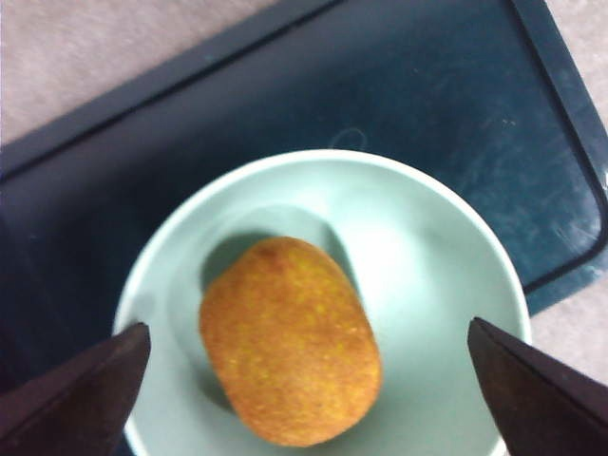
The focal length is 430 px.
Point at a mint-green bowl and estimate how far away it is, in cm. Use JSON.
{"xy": [419, 256], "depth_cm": 17.7}
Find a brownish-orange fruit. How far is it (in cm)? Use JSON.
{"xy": [290, 341], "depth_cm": 13.9}
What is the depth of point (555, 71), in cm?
18.2
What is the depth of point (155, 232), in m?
0.182
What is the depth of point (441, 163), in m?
0.185
